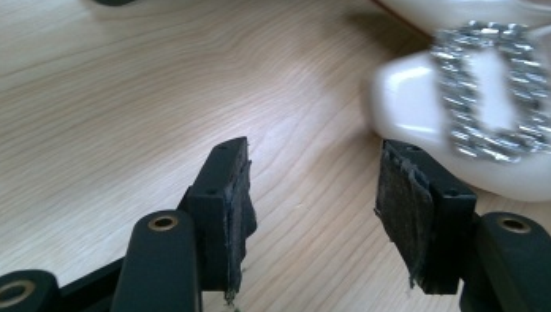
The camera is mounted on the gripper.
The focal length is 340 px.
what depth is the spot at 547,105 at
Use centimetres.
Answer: Around 12.9 centimeters.
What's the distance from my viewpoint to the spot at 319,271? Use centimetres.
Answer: Around 14.5 centimeters.
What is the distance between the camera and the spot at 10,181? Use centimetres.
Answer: That's 12.8 centimeters.
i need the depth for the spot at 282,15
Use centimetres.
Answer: Close to 20.0 centimeters.
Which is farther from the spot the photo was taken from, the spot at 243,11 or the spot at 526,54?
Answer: My answer is the spot at 243,11.
